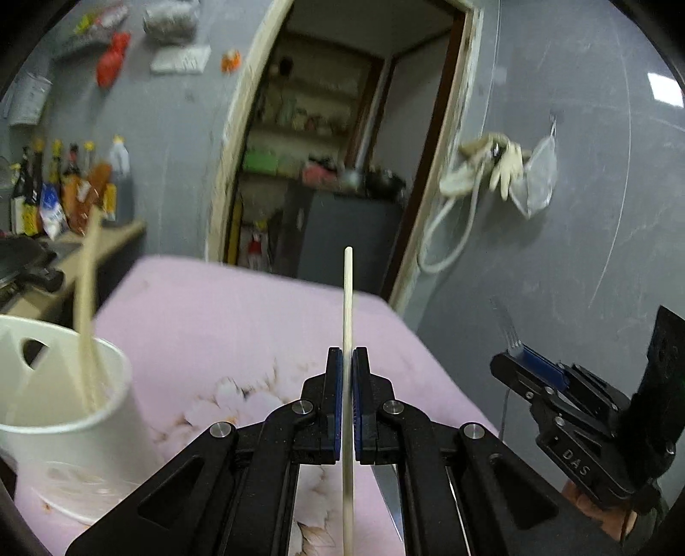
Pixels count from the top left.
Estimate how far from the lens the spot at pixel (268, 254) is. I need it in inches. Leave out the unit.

68.5

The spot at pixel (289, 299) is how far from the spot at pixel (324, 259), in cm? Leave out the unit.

85.6

